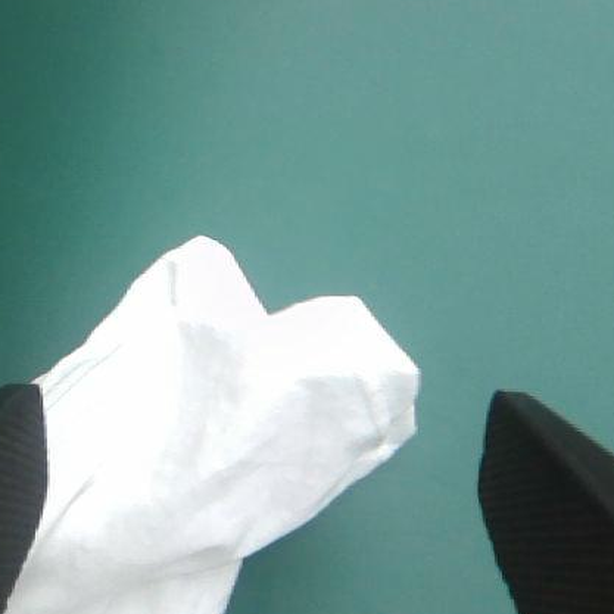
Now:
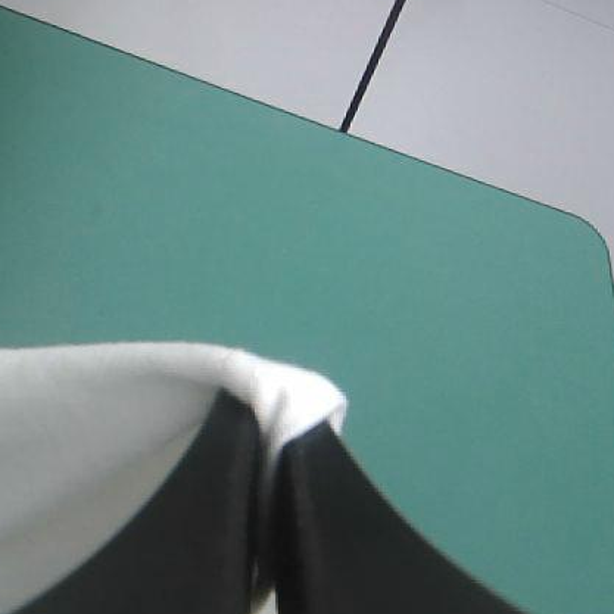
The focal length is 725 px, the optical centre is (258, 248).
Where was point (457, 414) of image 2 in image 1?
out of view
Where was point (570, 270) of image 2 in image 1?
out of view
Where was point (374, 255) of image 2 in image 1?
[593, 53]
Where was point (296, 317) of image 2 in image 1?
[465, 168]
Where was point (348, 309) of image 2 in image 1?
[550, 146]
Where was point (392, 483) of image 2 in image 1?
out of view
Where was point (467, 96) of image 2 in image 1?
out of view
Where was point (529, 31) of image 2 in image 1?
out of view
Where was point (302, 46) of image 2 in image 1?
out of view
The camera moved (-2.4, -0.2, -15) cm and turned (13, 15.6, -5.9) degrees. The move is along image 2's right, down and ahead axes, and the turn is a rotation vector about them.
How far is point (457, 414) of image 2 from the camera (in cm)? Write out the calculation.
Match in image 1: out of view, so can't triangulate
Depth ≈ 47.9 cm
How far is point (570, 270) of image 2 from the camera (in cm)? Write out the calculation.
Match in image 1: out of view, so can't triangulate
Depth ≈ 58.1 cm
